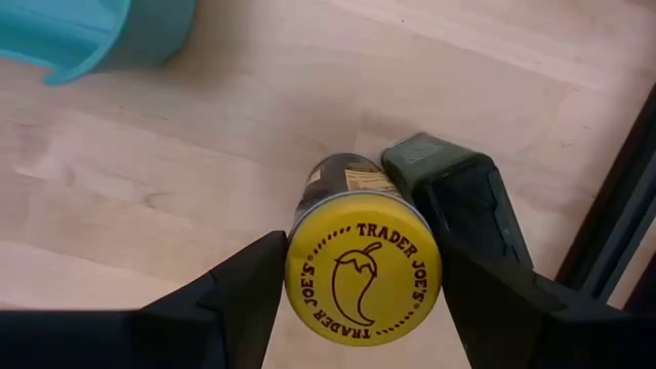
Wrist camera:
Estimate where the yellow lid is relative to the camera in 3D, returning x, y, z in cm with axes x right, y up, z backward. (0.9, -2.3, -9.4)
